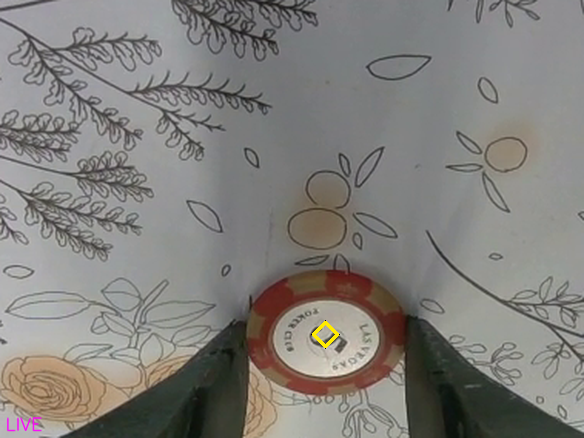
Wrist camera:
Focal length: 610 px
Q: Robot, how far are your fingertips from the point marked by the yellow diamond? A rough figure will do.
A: 5 millimeters
